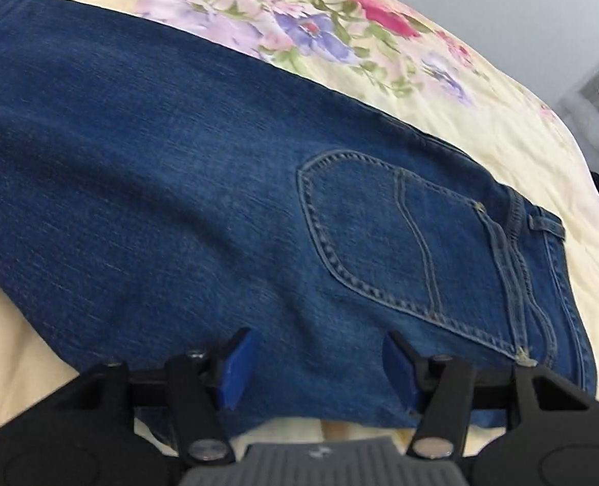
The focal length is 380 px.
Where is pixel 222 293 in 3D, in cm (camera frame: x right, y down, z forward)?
(-3.7, 2.4, 17.9)

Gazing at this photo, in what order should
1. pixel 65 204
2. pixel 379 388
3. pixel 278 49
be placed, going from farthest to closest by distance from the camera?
pixel 278 49
pixel 379 388
pixel 65 204

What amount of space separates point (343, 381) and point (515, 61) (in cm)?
192.8

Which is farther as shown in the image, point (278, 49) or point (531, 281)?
point (278, 49)

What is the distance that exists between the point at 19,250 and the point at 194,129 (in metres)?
0.134

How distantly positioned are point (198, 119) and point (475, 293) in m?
0.222

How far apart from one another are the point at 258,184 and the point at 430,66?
1.173ft

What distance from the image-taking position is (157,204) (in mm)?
187

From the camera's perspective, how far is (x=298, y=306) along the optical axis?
0.624 ft

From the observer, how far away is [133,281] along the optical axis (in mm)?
164

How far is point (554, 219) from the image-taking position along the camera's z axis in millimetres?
316

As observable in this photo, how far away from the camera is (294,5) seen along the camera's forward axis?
1.328ft

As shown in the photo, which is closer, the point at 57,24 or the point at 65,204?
the point at 65,204

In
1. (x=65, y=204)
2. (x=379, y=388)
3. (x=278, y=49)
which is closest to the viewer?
(x=65, y=204)

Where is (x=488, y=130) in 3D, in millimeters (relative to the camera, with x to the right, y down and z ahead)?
(238, -145, 432)

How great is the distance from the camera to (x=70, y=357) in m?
0.140

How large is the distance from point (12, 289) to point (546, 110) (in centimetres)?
80.5

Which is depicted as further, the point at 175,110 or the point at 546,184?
the point at 546,184

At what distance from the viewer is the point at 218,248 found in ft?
0.623

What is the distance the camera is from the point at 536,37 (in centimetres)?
137.2

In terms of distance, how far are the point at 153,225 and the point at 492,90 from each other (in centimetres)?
55.0

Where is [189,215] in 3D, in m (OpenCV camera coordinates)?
(-0.056, -0.014, 0.191)

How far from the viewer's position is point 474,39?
1.474 meters
